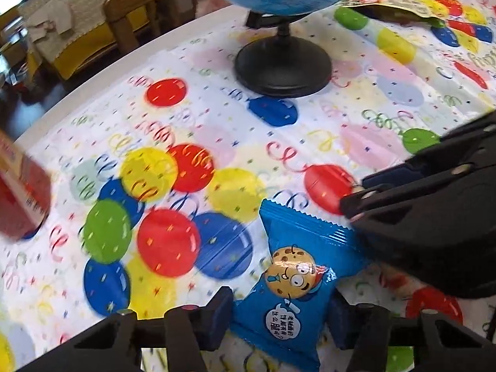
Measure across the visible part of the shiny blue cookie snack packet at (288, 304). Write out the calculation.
True span ~ 7.5 cm
Endpoints: (270, 355), (319, 219)
Span in pixels = sqrt((319 - 270)**2 + (355 - 219)**2) = 145 px
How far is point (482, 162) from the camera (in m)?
0.09
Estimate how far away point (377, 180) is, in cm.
16.9
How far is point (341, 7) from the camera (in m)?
0.28
